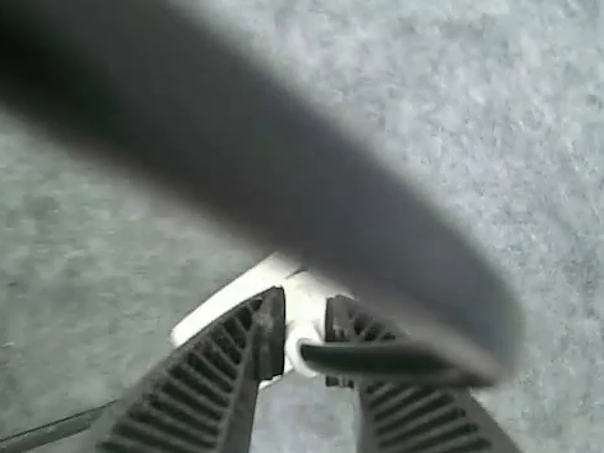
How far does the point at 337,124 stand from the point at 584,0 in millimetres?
106

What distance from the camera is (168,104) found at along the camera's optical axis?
189mm

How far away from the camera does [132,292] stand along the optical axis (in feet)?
0.603

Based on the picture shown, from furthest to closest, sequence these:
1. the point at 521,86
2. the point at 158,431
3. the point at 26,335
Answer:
the point at 521,86
the point at 26,335
the point at 158,431

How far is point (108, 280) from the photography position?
0.602 feet

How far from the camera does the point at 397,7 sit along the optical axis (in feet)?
0.655

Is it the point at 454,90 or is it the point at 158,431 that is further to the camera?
the point at 454,90

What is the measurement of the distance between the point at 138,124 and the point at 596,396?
17.8 cm

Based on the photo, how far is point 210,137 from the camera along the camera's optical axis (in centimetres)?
19.0

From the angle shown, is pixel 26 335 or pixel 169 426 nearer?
pixel 169 426

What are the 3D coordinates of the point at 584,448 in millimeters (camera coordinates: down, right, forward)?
(75, 96, 191)

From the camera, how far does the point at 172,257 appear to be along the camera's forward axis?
0.186 metres

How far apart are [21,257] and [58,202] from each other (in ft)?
0.064

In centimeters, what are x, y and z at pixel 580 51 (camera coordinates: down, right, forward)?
(-6.4, 10.2, 20.4)

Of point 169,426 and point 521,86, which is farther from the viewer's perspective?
point 521,86

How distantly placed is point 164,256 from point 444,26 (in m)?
0.124

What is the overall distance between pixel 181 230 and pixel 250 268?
0.97 inches

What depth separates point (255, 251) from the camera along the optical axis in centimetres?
18.8

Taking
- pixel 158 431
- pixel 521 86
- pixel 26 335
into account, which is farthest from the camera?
pixel 521 86

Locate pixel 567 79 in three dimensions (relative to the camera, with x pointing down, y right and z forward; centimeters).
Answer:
(-5.3, 9.6, 20.3)

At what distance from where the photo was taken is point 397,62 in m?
0.198

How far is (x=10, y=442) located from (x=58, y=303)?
4.2cm

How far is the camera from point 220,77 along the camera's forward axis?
0.192m
